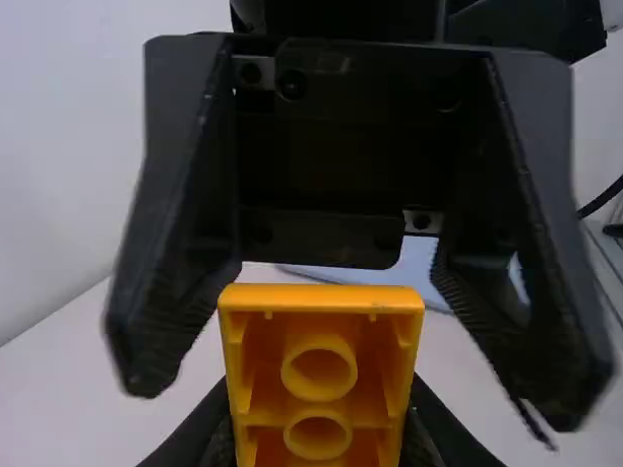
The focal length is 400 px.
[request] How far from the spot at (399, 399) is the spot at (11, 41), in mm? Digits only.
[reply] 493
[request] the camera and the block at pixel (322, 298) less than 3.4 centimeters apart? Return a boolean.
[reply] False
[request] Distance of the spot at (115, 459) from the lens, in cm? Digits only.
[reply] 32
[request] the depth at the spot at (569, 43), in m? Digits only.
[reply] 0.17
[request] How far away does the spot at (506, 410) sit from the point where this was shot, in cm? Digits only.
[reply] 40
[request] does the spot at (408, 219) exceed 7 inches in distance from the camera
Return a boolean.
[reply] False
